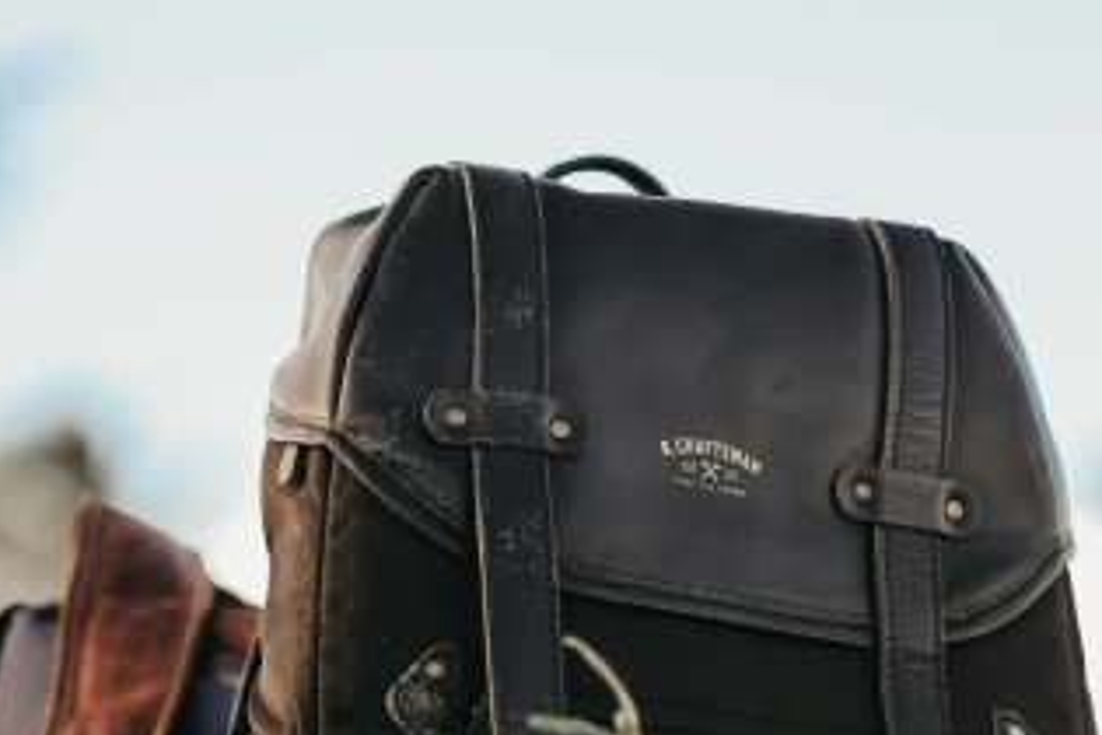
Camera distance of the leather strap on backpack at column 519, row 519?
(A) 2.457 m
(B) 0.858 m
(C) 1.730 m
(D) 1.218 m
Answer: C
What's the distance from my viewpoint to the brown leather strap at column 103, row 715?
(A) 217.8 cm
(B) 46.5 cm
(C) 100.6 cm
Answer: A
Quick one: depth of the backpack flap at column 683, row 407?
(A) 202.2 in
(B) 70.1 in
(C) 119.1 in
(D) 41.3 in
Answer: B
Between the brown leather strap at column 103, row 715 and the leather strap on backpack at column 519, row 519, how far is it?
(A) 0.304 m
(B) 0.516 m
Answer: B
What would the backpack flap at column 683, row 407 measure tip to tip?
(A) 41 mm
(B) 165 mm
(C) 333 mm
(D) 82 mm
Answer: C
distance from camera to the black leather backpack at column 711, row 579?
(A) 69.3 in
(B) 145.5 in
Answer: A
